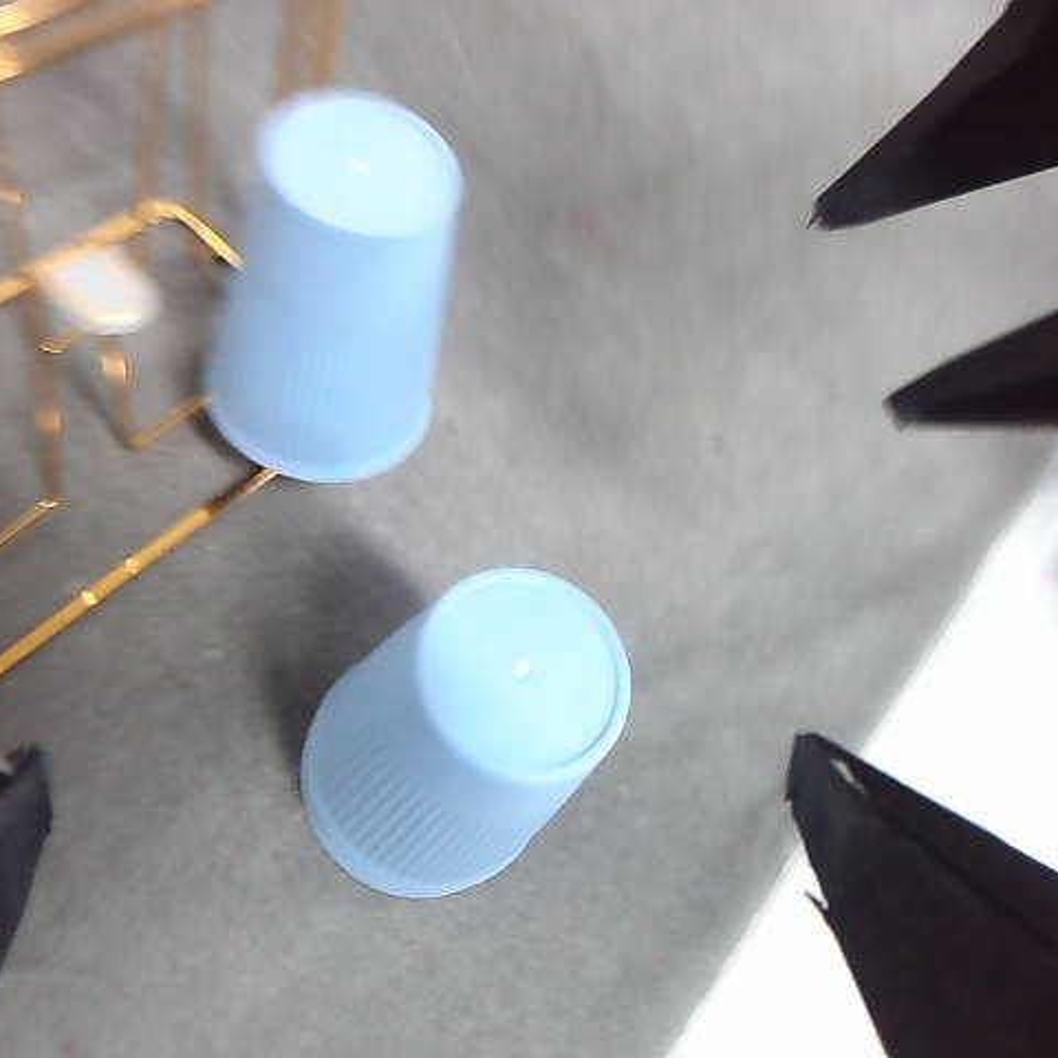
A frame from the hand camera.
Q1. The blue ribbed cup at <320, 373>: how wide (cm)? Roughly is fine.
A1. 6 centimetres

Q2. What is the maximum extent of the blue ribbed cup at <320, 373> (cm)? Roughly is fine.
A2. 13 centimetres

